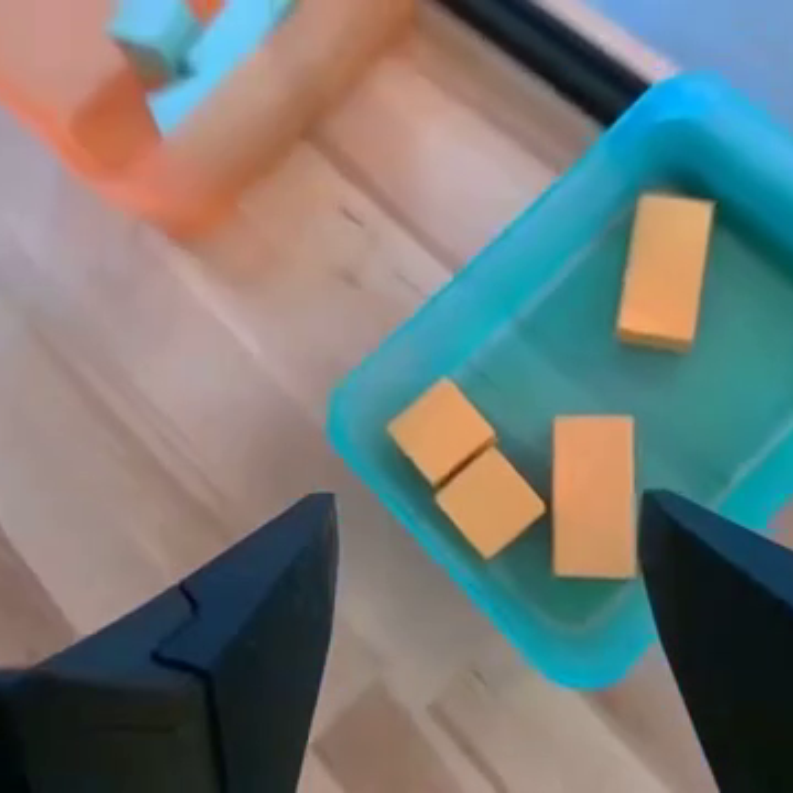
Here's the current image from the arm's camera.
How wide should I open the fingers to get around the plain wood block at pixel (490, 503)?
2.9 cm
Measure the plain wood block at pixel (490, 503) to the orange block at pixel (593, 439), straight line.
4.9 cm
